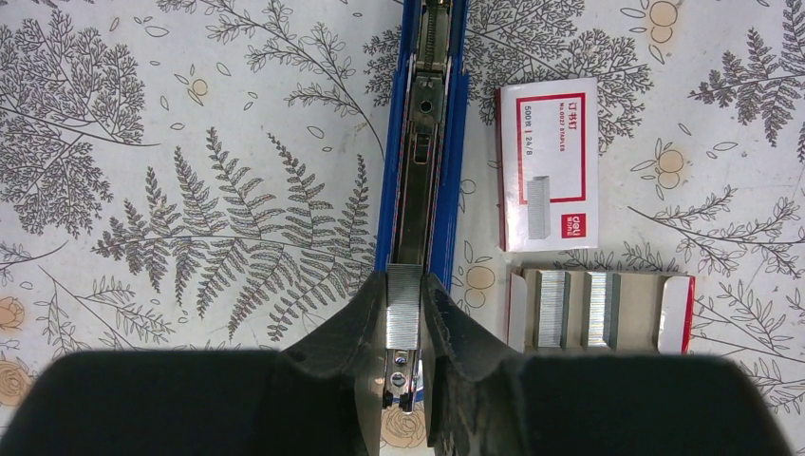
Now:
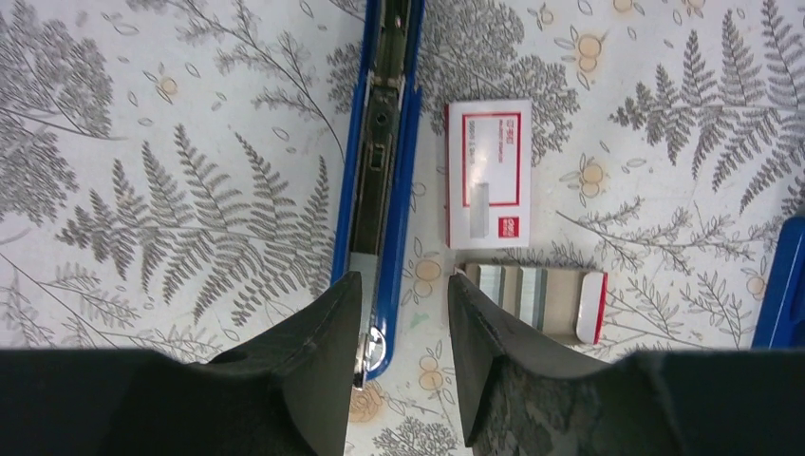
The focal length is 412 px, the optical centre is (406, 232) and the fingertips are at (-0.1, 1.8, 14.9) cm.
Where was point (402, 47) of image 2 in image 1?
[446, 25]
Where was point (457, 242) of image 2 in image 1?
[513, 244]
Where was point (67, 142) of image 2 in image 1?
[102, 150]
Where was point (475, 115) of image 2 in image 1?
[531, 98]
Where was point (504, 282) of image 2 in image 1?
[569, 289]
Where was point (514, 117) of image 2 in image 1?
[576, 98]
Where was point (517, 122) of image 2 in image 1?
[581, 103]
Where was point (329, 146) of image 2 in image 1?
[368, 143]
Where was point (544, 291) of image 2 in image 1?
[617, 299]
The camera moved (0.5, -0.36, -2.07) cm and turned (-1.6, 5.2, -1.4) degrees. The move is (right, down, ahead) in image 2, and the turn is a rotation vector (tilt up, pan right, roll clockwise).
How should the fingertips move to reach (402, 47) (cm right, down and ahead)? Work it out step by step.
Match in image 1: (446, 25)
Lens distortion: small
Corrected for the turn = (446, 25) rotated by (1.6, -5.2, 1.4) degrees = (414, 12)
Parallax in y = 12 - 47 = -35 px
Pixels from centre = 12 - 232 = -220 px
Depth = (focal length * move down - pixels from centre * move ahead) / parallax = (412 * (-0.36) - (-220) * (-2.07)) / (-35) = (-148.32 - 455.4) / (-35) = -603.72 / (-35) = 17.2 cm
Right of the camera = (x - centre x) * depth / focal length = (402 - 406) * 17.2 / 412 = -0.2 cm
Down from the camera = (y - centre y) * depth / focal length = (47 - 232) * 17.2 / 412 = -7.7 cm
Offset = (right, down, depth) - fingertips = (-0.2, -7.7, 17.2) - (-0.1, 1.8, 14.9) = (-0.1, -9.5, 2.3) cm
Would the fingertips close on that exact spot? no
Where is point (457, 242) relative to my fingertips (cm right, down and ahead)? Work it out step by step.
Match in image 1: (513, 244)
Lens distortion: small
Corrected for the turn = (513, 244) rotated by (1.6, -5.2, 1.4) degrees = (474, 234)
Parallax in x = 474 - 457 = 17 px
Pixels from centre = 474 - 406 = 68 px
Depth = (focal length * move right - pixels from centre * move ahead) / parallax = (412 * 0.5 - 68 * (-2.07)) / 17 = (206 - (-140.76)) / 17 = 346.76 / 17 = 20.4 cm
Right of the camera = (x - centre x) * depth / focal length = (457 - 406) * 20.4 / 412 = 2.5 cm
Down from the camera = (y - centre y) * depth / focal length = (242 - 232) * 20.4 / 412 = 0.5 cm
Offset = (right, down, depth) - fingertips = (2.5, 0.5, 20.4) - (-0.1, 1.8, 14.9) = (2.6, -1.3, 5.5) cm
Would the fingertips close on that exact spot? no
